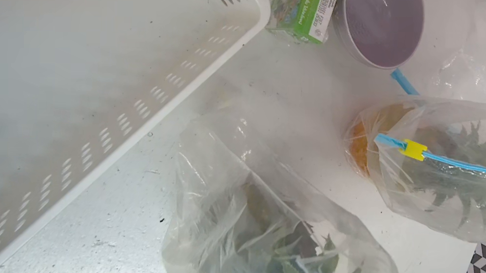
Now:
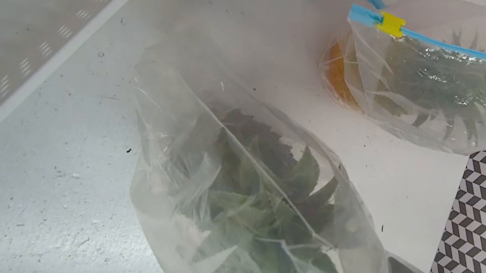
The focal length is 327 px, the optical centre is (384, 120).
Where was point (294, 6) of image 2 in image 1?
[324, 84]
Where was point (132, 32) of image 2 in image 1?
[179, 113]
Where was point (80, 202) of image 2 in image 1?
[113, 270]
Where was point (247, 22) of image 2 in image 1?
[281, 100]
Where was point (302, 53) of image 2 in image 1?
[328, 127]
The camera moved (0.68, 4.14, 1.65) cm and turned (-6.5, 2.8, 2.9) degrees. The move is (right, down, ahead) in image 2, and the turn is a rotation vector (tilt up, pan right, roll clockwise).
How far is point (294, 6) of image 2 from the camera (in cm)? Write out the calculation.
Same point in image 1: (324, 84)
Lens distortion: small, but non-square pixels can throw off triangulation
Depth by eye ≈ 37.6 cm
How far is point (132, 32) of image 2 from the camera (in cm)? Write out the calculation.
Same point in image 1: (179, 113)
Lens distortion: small, but non-square pixels can throw off triangulation
Depth by eye ≈ 28.4 cm
